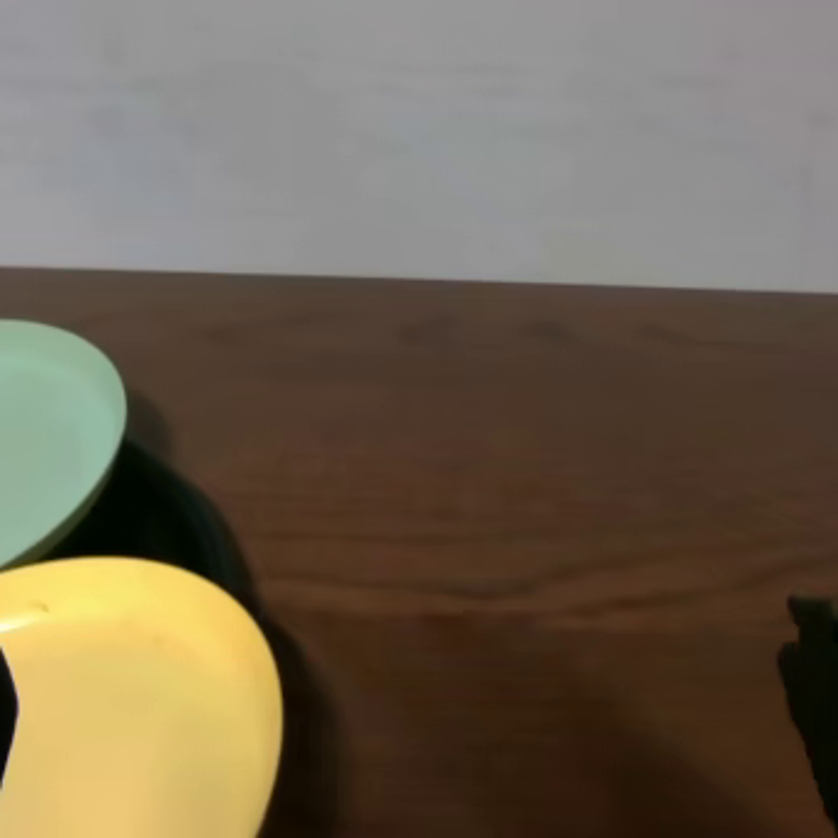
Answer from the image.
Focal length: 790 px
The gap between the jaw tips and the yellow plate at (57, 690) is about 21 cm.
